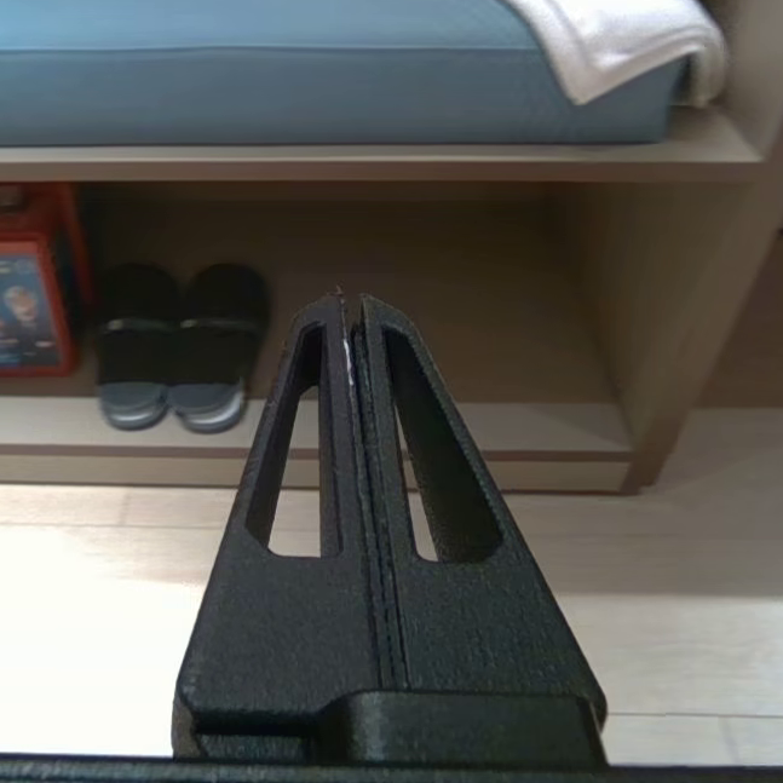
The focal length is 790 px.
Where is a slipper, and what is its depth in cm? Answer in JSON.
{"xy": [136, 337], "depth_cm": 95.3}
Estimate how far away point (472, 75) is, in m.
0.612
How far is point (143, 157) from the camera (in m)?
0.646
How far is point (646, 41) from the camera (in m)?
0.580
